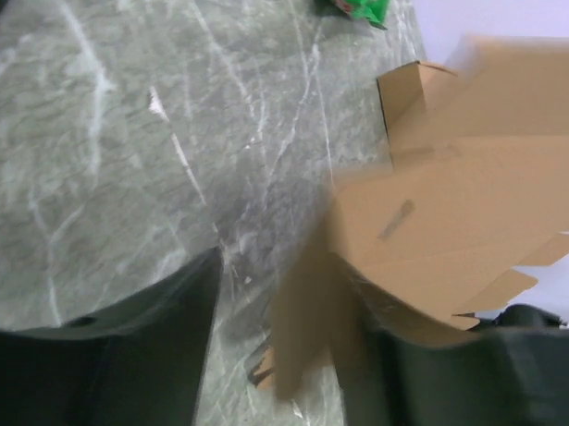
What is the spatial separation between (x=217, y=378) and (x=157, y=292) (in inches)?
8.75

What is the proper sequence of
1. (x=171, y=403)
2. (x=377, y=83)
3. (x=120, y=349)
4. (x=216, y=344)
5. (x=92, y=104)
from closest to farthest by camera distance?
(x=120, y=349)
(x=171, y=403)
(x=92, y=104)
(x=216, y=344)
(x=377, y=83)

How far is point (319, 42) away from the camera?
1.440ft

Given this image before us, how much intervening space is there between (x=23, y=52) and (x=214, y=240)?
0.576ft

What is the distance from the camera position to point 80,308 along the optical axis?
0.731ft

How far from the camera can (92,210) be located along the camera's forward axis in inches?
9.22

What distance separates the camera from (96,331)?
0.07 m

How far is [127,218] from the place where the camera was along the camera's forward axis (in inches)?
9.85

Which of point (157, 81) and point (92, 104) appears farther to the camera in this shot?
point (157, 81)

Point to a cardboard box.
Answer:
(455, 196)

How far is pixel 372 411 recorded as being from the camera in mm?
80

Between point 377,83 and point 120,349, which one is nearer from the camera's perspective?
point 120,349

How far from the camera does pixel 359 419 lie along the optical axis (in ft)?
0.30

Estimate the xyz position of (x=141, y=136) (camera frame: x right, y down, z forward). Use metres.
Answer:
(-0.104, -0.056, 0.263)

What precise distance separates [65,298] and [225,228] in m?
0.13

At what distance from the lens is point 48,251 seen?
214mm

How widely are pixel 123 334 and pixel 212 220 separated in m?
0.23

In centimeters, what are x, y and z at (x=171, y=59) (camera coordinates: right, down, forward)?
(-9.0, -12.3, 28.9)
